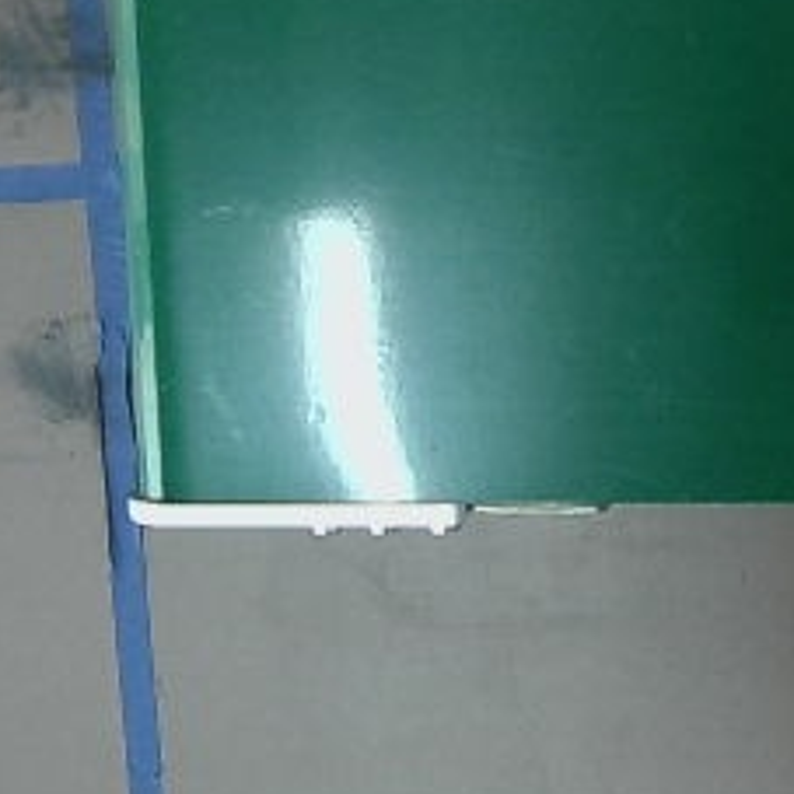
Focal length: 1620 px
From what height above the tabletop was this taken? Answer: 17.4 inches
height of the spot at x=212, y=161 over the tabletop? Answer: 2.7 inches
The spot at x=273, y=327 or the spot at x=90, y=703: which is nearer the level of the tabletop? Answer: The spot at x=90, y=703
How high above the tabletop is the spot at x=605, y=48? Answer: 2.7 inches
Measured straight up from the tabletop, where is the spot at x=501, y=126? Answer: 2.7 inches
